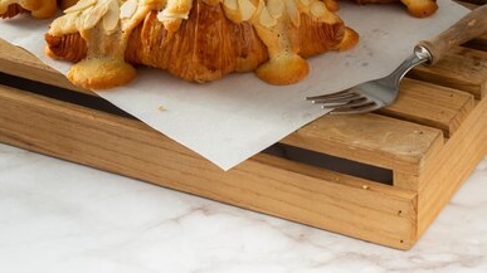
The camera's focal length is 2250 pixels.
### Compute the depth of the glazed croissant seen at <196, 19> in camera coordinates. [m] Tell me briefly.
1.108 meters.

